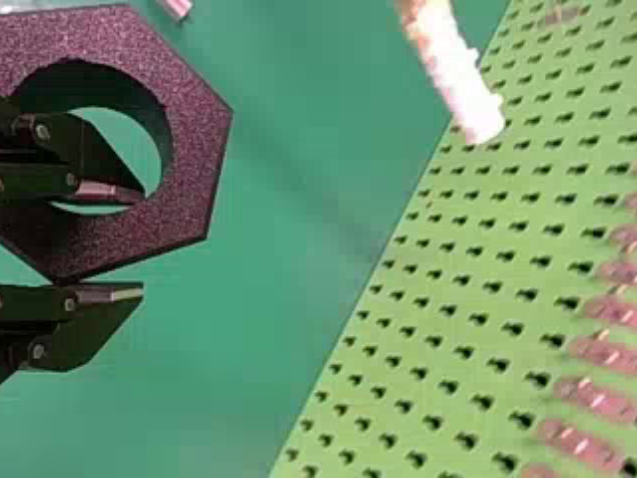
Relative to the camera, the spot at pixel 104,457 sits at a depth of 59.5 cm.
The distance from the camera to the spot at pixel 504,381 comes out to 51.8 cm.
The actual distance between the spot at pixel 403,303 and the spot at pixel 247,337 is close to 25.0 cm.
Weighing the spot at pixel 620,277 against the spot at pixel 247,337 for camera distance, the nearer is the spot at pixel 620,277.
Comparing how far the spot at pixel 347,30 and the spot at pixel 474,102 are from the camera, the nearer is the spot at pixel 474,102.
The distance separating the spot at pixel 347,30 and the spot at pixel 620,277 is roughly 52.0 cm.
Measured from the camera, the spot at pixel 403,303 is 68.8 cm away.
